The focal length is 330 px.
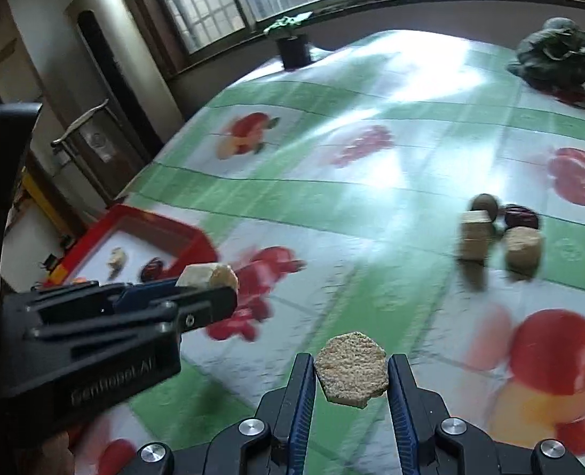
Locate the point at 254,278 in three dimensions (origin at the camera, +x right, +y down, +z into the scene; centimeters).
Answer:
(-2.9, 3.0, 25.0)

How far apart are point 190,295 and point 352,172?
203mm

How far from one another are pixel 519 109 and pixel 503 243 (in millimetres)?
235

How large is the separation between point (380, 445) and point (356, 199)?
194 millimetres

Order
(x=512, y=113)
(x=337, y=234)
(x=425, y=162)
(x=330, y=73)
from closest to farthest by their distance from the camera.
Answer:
(x=337, y=234) → (x=425, y=162) → (x=512, y=113) → (x=330, y=73)

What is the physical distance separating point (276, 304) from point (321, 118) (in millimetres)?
295

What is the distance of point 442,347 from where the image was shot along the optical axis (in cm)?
15.1

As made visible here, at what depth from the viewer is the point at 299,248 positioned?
254 mm

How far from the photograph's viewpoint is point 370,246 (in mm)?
225

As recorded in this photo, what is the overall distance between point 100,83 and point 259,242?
6.629 ft

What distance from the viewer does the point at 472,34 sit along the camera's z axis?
3.103 feet

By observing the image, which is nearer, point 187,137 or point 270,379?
point 270,379

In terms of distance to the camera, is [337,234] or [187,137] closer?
[337,234]

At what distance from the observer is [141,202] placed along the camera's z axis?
47.1cm

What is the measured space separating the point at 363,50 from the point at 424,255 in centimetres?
44.6

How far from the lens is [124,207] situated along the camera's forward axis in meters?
0.430

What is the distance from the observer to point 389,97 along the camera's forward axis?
41.1cm

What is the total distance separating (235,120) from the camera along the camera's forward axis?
48.0 cm

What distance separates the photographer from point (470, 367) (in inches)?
5.35

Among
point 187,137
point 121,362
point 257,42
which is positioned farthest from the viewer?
point 257,42

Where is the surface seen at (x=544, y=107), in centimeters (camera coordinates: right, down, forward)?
(28.7, -17.1, 28.6)

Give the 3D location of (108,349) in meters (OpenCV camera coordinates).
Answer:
(-0.060, 0.033, 0.088)

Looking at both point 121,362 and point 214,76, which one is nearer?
point 121,362
